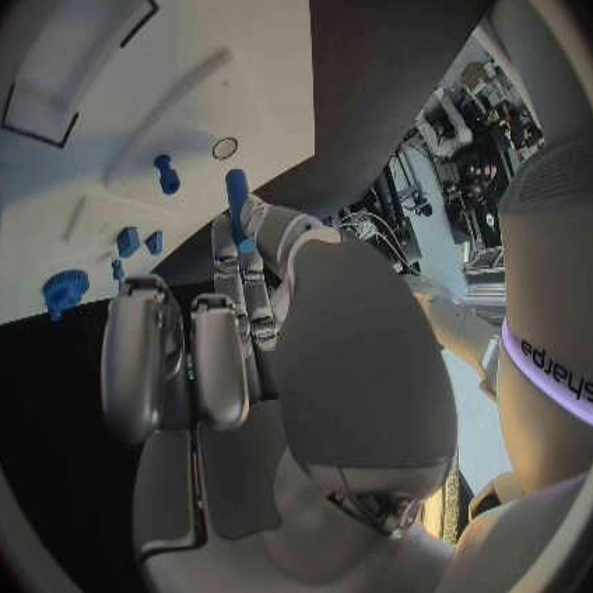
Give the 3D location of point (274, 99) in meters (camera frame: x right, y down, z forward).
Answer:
(-0.016, -0.120, 0.112)

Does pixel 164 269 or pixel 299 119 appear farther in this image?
pixel 164 269

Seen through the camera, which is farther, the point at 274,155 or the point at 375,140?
the point at 375,140

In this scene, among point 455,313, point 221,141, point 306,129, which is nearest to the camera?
point 221,141

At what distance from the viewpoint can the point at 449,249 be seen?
213.2 cm

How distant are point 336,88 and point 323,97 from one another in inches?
0.53

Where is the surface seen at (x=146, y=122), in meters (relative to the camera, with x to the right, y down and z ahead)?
(-0.088, -0.080, 0.069)

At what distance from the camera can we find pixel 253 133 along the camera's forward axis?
0.135 m

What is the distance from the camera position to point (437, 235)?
83.21 inches

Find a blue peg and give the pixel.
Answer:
(235,200)

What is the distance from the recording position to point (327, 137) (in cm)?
19.8

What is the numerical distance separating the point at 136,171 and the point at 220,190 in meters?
0.102

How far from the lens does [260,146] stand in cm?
15.4

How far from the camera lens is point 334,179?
33.9 centimetres

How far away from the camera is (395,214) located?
1.805ft

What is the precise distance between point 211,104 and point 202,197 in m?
0.103

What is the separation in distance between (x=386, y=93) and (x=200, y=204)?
23.7cm

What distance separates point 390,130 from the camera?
0.231 meters
